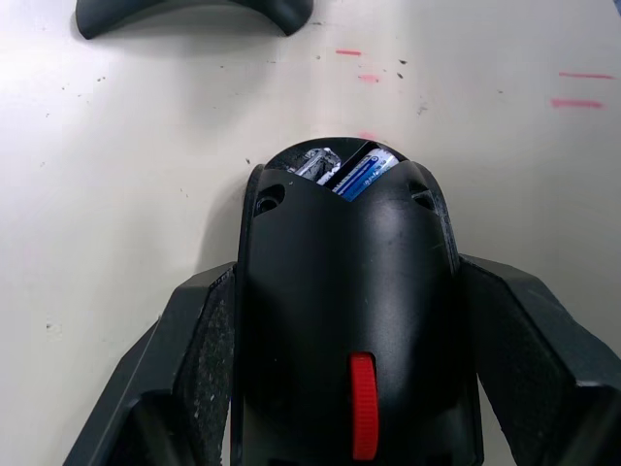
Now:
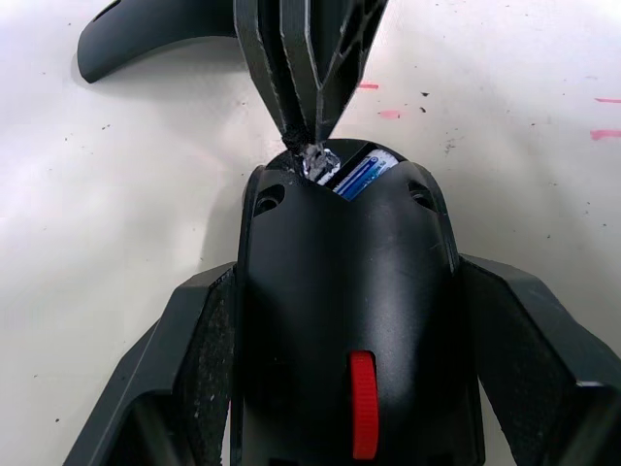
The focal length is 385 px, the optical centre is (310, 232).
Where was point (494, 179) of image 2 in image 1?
[460, 138]
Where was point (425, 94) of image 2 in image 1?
[403, 62]
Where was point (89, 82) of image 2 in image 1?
[87, 38]
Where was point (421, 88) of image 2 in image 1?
[400, 56]
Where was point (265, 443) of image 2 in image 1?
on the gripper
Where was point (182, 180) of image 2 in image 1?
[173, 129]
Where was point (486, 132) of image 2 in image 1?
[457, 98]
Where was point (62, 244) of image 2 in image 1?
[58, 180]
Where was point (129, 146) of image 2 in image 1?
[124, 97]
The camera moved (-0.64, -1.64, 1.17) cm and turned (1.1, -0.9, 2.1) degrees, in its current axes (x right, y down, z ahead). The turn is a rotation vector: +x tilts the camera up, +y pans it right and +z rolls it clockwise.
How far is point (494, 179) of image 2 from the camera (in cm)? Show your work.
Same point in image 1: (460, 138)
Lens distortion: small
Corrected for the turn = (460, 138) rotated by (-1.1, 0.9, -2.1) degrees = (463, 140)
Disparity in y = 140 − 179 = -39 px
Pixels from centre = 140 − 232 = -92 px
Depth = (focal length × move down − pixels from centre × move ahead) / disparity = (385 × (-1.64) − (-92) × 1.17) / (-39) = (-631.4 − (-107.64)) / (-39) = -523.76 / (-39) = 13.4 cm
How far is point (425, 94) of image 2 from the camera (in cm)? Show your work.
Same point in image 1: (403, 62)
Lens distortion: small
Corrected for the turn = (403, 62) rotated by (-1.1, 0.9, -2.1) degrees = (402, 67)
Disparity in y = 67 − 94 = -27 px
Pixels from centre = 67 − 232 = -165 px
Depth = (focal length × move down − pixels from centre × move ahead) / disparity = (385 × (-1.64) − (-165) × 1.17) / (-27) = (-631.4 − (-193.05)) / (-27) = -438.35 / (-27) = 16.2 cm
